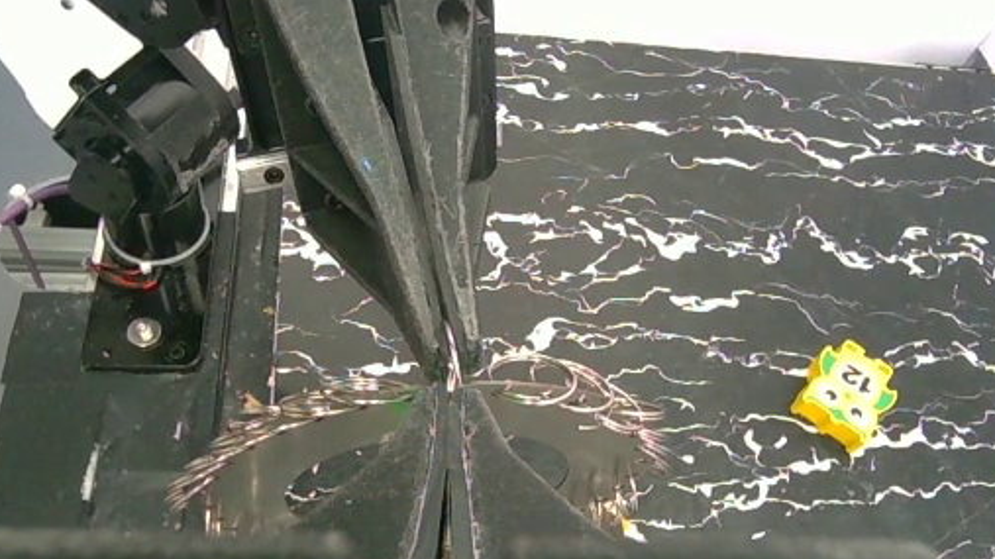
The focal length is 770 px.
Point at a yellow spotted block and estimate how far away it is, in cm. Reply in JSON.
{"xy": [846, 393], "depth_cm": 50.7}
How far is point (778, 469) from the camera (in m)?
0.489
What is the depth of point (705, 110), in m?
0.675
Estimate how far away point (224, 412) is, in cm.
46.4
